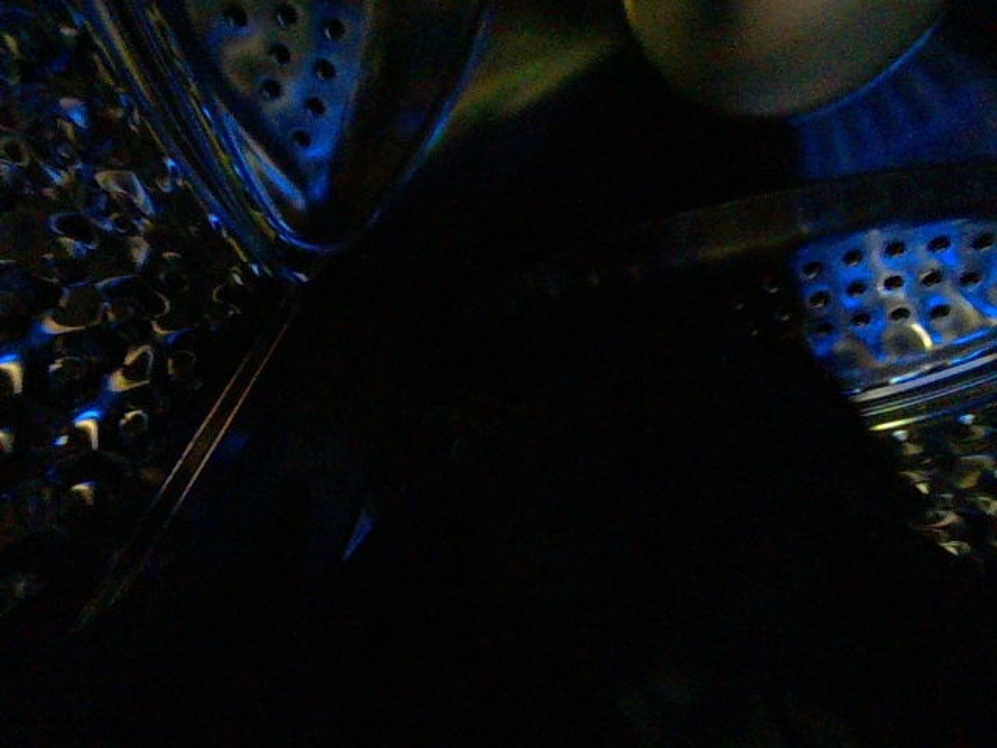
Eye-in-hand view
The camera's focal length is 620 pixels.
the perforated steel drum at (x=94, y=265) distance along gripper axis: 152 mm
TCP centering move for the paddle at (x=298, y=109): 102 mm left, 34 mm up
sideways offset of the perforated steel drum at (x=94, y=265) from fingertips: 167 mm left
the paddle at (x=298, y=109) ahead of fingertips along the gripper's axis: 230 mm
